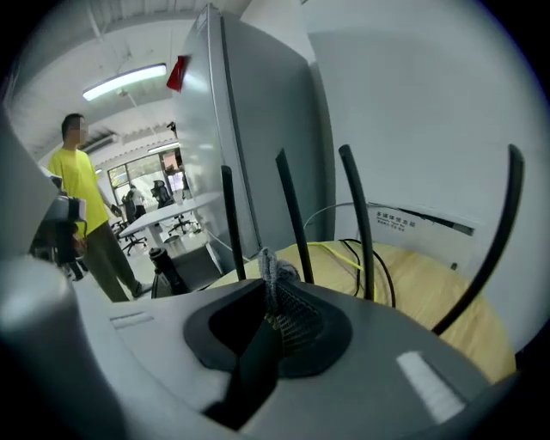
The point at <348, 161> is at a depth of 8 centimetres.
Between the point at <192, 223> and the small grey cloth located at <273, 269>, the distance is 279 centimetres.
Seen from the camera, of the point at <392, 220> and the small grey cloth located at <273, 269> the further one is the point at <392, 220>.
